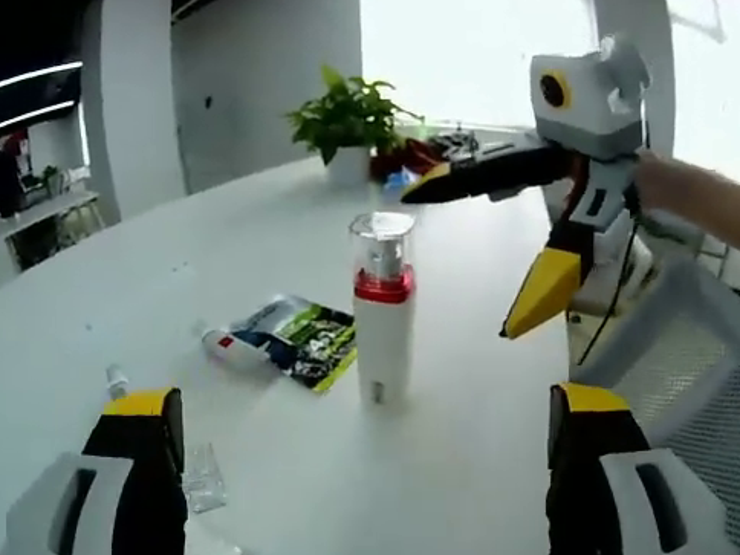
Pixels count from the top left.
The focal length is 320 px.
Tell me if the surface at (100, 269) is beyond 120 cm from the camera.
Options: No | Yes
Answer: No
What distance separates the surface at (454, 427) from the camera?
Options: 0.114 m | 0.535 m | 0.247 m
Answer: 0.247 m
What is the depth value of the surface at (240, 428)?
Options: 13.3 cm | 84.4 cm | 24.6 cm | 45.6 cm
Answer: 24.6 cm
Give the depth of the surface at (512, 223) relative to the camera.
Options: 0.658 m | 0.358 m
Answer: 0.658 m
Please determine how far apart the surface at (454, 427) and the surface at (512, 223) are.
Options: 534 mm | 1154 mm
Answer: 534 mm
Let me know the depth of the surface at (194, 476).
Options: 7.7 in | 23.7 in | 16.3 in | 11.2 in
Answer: 7.7 in
